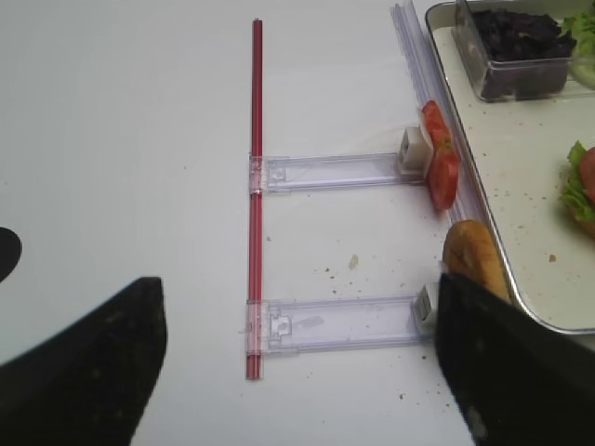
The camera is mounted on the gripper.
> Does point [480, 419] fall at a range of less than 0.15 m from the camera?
yep
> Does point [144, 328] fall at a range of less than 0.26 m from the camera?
yep
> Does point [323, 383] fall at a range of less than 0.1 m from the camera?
nope
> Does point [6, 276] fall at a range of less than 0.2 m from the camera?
nope
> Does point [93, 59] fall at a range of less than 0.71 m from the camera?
yep
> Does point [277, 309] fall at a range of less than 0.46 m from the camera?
yep
